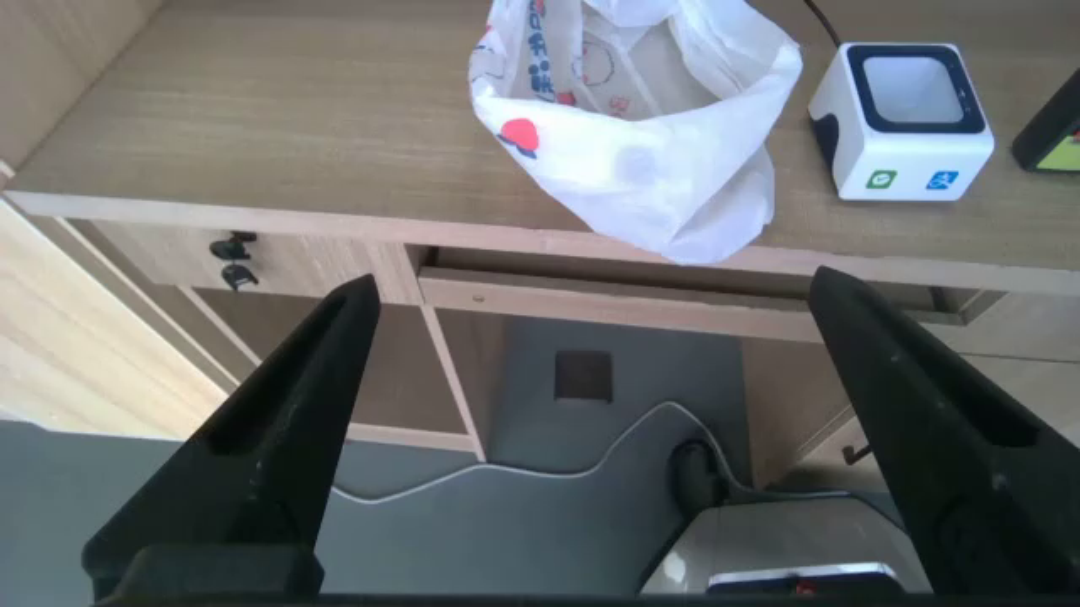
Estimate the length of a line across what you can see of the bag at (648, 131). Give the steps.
Actual span ≈ 19.6 cm
Opposite edges: (493, 131), (768, 131)
Span in the image = 768 - 493 = 275 px
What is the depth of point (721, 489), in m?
1.024
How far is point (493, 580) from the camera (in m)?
0.956
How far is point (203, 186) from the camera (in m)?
0.458
